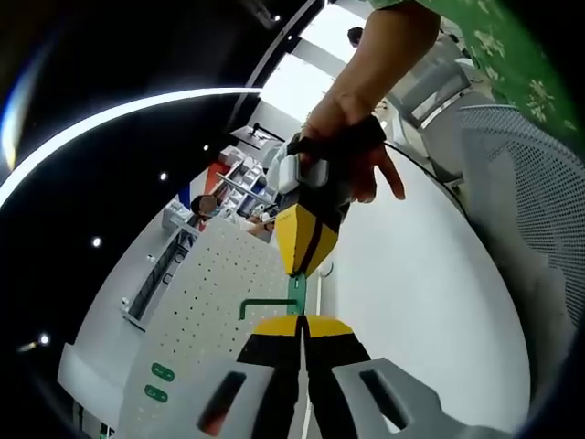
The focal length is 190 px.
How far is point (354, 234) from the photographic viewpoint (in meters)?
0.543

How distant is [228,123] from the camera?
14.426 ft

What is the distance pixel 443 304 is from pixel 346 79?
12.74 inches

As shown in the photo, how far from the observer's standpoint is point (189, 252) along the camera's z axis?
0.399 meters

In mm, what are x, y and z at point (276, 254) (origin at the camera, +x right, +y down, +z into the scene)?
(-60, 88, 550)

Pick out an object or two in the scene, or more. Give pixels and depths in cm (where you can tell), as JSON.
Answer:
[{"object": "grey mesh chair", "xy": [535, 211]}, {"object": "white perforated mounting plate", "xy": [216, 306], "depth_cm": 35.5}, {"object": "white table", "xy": [421, 293], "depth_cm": 25.4}, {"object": "green hook assembly", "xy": [292, 294], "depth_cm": 12.8}]

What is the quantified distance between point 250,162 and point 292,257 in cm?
509.0

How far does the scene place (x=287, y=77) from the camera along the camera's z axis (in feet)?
14.308

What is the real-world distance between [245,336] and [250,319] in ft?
0.139

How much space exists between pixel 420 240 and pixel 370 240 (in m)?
0.158

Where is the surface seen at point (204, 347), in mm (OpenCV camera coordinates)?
(-178, 237, 283)

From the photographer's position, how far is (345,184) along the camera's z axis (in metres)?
0.165

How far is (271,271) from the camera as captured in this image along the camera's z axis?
50.1cm

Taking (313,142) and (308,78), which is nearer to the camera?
(313,142)

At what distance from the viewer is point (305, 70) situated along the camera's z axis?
4148 mm

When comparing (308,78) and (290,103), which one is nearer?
(308,78)

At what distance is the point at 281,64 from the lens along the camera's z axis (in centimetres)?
413.1
